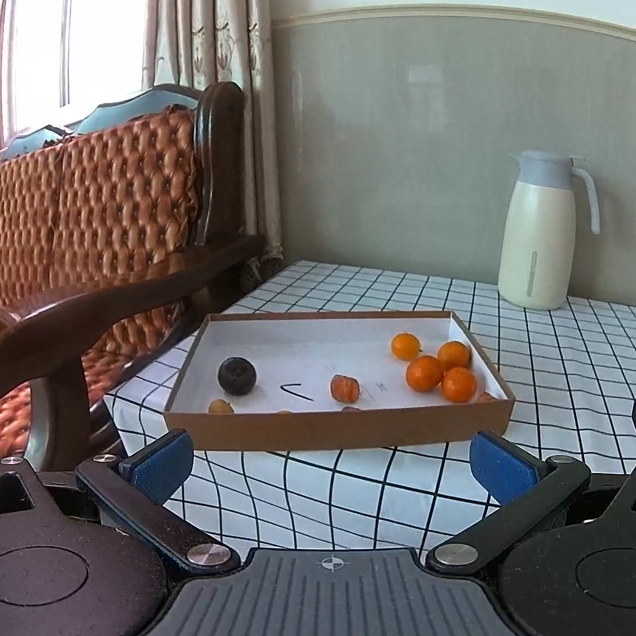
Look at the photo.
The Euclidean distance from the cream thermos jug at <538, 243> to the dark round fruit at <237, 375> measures 524 mm.
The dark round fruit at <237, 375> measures 43 mm across.
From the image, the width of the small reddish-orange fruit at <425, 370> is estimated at 43 mm.
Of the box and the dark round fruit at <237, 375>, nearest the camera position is the dark round fruit.
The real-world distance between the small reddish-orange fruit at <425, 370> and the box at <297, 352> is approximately 177 mm.
